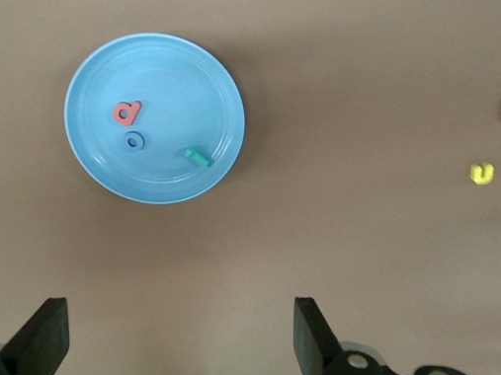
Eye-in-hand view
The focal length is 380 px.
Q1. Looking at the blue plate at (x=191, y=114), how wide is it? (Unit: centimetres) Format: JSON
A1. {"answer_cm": 19.5}

